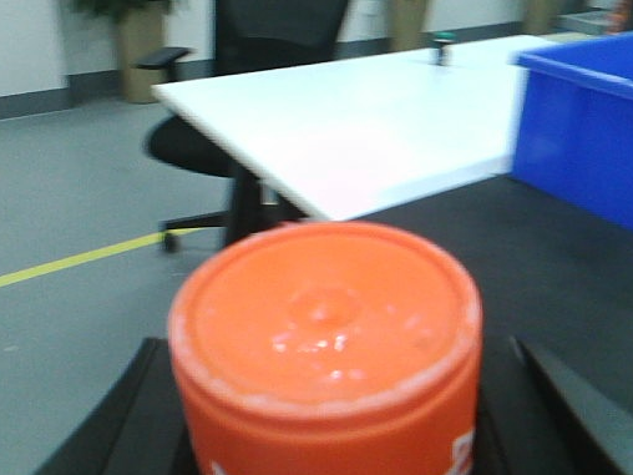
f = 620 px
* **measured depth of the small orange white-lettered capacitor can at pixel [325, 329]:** 3.4 in.
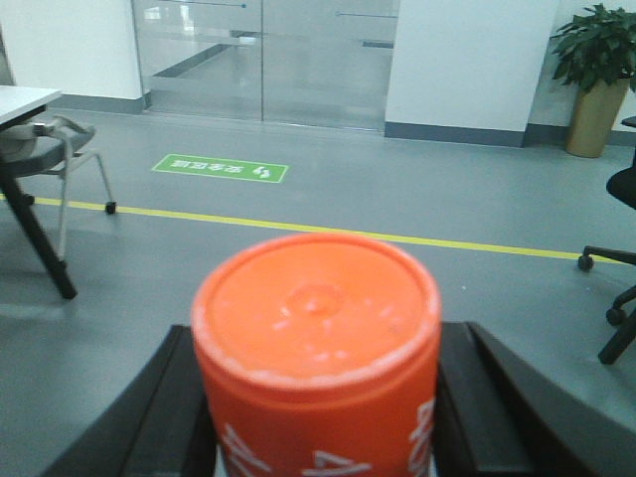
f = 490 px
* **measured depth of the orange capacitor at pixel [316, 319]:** 3.4 in.
